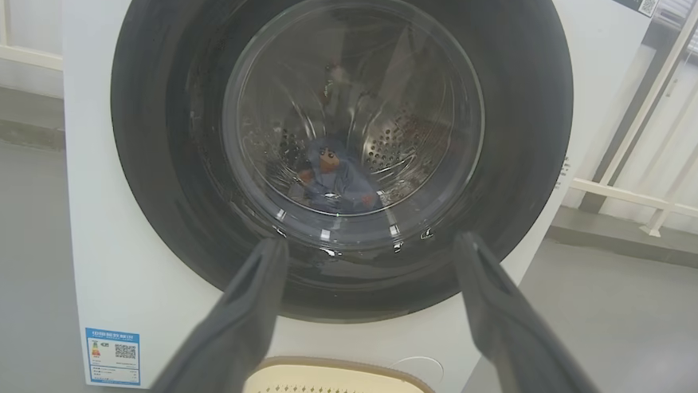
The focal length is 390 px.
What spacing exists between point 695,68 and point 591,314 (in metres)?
0.997

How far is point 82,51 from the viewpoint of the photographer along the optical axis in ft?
1.263

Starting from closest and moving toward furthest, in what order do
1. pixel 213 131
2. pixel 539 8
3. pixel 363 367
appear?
pixel 539 8 < pixel 213 131 < pixel 363 367

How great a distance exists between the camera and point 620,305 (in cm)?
117.8

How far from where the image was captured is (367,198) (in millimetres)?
519

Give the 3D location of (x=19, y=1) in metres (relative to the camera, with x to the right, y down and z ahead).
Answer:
(-0.911, -0.539, 1.116)

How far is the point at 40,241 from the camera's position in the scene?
840 mm

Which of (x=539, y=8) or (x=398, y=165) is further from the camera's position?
(x=398, y=165)

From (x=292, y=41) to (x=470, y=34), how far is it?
7.26 inches

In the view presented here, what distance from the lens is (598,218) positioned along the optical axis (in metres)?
1.674

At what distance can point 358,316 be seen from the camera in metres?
0.512

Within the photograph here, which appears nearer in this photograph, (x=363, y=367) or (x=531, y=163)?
(x=531, y=163)

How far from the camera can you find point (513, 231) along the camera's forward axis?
18.88 inches

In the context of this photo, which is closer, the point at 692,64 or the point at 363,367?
the point at 363,367

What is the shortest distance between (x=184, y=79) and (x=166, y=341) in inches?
14.24

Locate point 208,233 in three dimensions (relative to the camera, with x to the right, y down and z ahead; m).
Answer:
(-0.157, 0.043, 0.451)

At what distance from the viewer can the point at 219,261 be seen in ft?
1.522

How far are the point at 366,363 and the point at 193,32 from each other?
0.474m

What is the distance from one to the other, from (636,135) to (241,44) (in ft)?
5.415

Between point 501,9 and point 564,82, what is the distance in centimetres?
10.5

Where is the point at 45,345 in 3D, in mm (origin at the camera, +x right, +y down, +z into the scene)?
(-483, 238, 638)

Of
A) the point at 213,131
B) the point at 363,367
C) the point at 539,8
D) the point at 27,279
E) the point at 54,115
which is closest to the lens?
the point at 539,8

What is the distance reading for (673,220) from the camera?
5.070 ft
